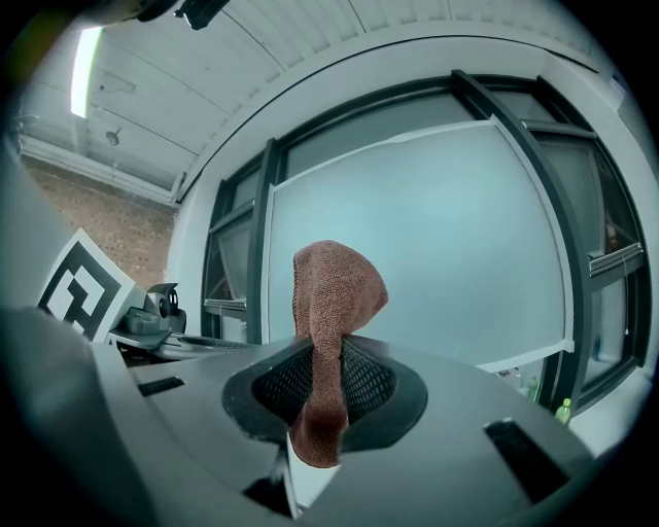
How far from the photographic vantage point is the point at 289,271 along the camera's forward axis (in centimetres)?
91.6

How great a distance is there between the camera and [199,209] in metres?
1.314

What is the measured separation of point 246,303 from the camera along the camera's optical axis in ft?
2.884

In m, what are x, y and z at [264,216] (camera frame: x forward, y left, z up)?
(1.017, 0.459, 0.315)

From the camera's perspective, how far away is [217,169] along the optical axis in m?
1.384

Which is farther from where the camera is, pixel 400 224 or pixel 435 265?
pixel 400 224

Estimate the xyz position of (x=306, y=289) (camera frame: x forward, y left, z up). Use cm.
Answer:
(11.5, 1.8, -2.1)

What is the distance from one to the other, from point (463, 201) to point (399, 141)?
50.0cm

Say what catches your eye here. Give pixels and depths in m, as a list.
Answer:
- rust-brown terry cloth [332, 293]: 0.100 m

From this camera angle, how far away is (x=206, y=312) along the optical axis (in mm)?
1238

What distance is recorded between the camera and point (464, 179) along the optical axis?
54.4 cm

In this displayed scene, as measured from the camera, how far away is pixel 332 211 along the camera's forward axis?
847 mm

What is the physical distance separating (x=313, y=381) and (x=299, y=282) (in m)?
0.073

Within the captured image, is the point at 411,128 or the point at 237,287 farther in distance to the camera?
the point at 237,287

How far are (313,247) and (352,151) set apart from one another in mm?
1016

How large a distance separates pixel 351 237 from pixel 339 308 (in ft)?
2.283

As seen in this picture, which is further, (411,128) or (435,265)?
(411,128)

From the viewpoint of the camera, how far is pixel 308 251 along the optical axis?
4.60 inches
